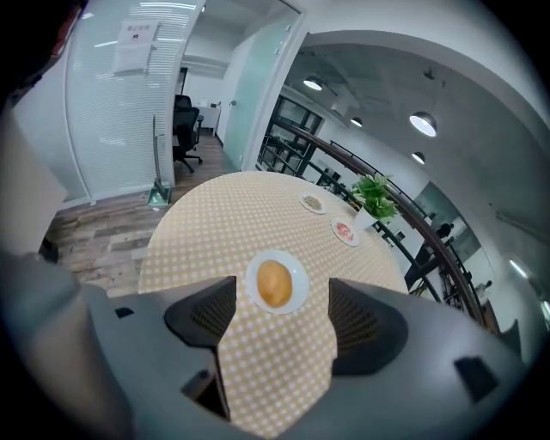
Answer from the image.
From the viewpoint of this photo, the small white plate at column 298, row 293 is 0.28 metres away.
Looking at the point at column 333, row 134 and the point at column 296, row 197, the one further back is the point at column 333, row 134.
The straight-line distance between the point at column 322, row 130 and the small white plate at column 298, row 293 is 7.57 metres.
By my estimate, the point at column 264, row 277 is 0.24 metres from the camera.
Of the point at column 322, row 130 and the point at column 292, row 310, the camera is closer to the point at column 292, row 310.
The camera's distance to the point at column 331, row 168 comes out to 6.59 metres.
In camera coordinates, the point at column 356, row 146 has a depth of 5.30 metres.
